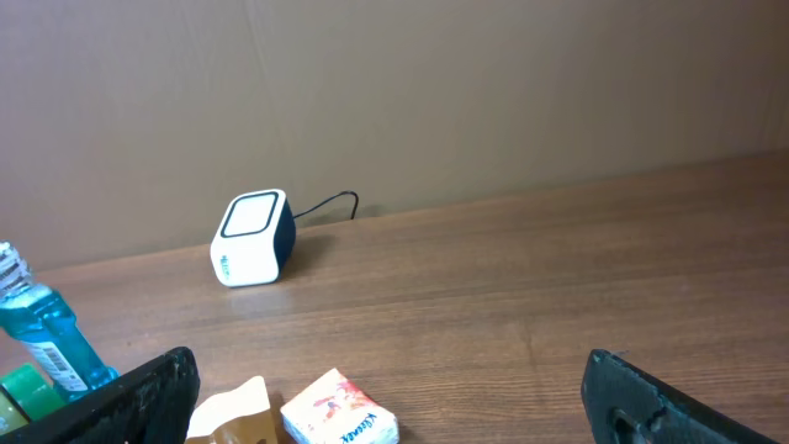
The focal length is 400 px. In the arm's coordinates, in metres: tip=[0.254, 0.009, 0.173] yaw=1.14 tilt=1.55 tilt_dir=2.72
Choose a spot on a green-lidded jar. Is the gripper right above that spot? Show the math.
Green-lidded jar: pixel (31, 400)
Where the gripper would land: below the image
Error right in the image ≈ -0.329 m
Error up in the image ≈ 0.158 m
Image right, in the arm's axes = (cos(yaw), sin(yaw)) = (cos(1.14), sin(1.14)) = (0.418, 0.909)
Image up, in the arm's axes = (-sin(yaw), cos(yaw)) = (-0.909, 0.418)
Move = error right × image right + error up × image up = -0.329 × (0.418, 0.909) + 0.158 × (-0.909, 0.418) = (-0.281, -0.233) m
New position = tip + move = (0.254, 0.009) + (-0.281, -0.233) = (-0.027, -0.224) m
Distance to move = √((-0.281)² + (-0.233)²) = 0.365 m
Lined up (within 0.02 m)? 0.365 ≥ 0.02, so no
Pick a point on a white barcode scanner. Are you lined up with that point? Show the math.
White barcode scanner: pixel (253, 242)
Where the gripper would land: below the image
Error right in the image ≈ -0.205 m
Error up in the image ≈ 0.371 m
Image right, in the arm's axes = (cos(yaw), sin(yaw)) = (cos(1.14), sin(1.14)) = (0.418, 0.909)
Image up, in the arm's axes = (-sin(yaw), cos(yaw)) = (-0.909, 0.418)
Move = error right × image right + error up × image up = -0.205 × (0.418, 0.909) + 0.371 × (-0.909, 0.418) = (-0.423, -0.031) m
New position = tip + move = (0.254, 0.009) + (-0.423, -0.031) = (-0.169, -0.022) m
Distance to move = √((-0.423)² + (-0.031)²) = 0.424 m
Lined up (within 0.02 m)? 0.424 ≥ 0.02, so no
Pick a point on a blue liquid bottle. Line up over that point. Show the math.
Blue liquid bottle: pixel (37, 315)
Where the gripper would land: below the image
Error right in the image ≈ -0.293 m
Error up in the image ≈ 0.172 m
Image right, in the arm's axes = (cos(yaw), sin(yaw)) = (cos(1.14), sin(1.14)) = (0.418, 0.909)
Image up, in the arm's axes = (-sin(yaw), cos(yaw)) = (-0.909, 0.418)
Move = error right × image right + error up × image up = -0.293 × (0.418, 0.909) + 0.172 × (-0.909, 0.418) = (-0.279, -0.194) m
New position = tip + move = (0.254, 0.009) + (-0.279, -0.194) = (-0.025, -0.185) m
Distance to move = √((-0.279)² + (-0.194)²) = 0.340 m
Lined up before moving (within 0.02 m)? 0.340 ≥ 0.02, so no
